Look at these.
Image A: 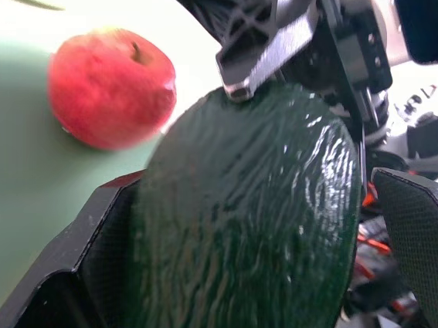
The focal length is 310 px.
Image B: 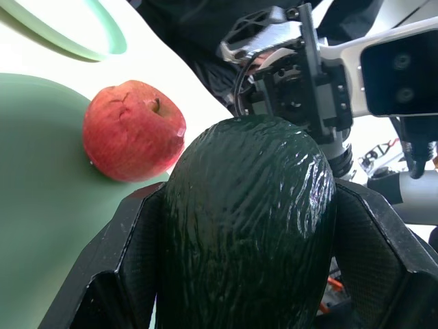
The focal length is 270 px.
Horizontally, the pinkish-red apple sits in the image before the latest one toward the left.
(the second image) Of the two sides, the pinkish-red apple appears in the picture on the left.
